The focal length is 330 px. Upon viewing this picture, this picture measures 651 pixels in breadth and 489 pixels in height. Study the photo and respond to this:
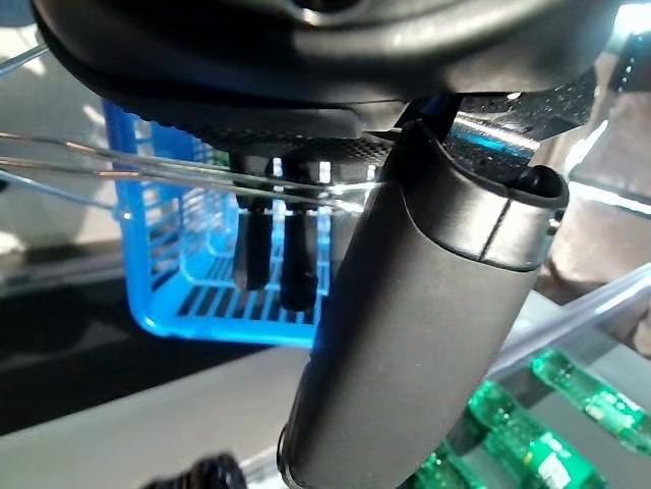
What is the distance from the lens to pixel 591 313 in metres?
0.571

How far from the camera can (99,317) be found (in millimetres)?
515

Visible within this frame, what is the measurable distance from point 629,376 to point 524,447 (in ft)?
1.974

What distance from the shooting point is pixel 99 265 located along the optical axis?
20.89 inches

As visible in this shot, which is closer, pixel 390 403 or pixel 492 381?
pixel 390 403

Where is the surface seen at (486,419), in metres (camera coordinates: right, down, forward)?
(0.201, 0.236, 0.424)

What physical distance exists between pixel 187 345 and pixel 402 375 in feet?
1.893

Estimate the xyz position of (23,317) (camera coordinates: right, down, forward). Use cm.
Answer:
(-46.0, 11.6, 47.6)

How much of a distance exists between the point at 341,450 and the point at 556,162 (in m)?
1.052

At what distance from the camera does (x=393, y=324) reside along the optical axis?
0.065 m

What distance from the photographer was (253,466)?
0.318m

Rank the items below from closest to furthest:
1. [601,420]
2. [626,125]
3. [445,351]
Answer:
[445,351] → [601,420] → [626,125]

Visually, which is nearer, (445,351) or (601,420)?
(445,351)

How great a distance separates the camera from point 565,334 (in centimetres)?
53.5

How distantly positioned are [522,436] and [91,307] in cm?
64.3

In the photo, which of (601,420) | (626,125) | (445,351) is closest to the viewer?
(445,351)

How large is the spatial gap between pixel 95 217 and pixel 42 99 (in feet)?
0.600

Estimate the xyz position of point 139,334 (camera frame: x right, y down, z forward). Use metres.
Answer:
(-0.318, 0.156, 0.533)

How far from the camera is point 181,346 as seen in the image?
21.80 inches

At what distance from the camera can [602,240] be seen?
0.973 metres

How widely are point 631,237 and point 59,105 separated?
1.335 metres

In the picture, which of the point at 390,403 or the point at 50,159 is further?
the point at 50,159

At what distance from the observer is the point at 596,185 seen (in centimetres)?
95.4
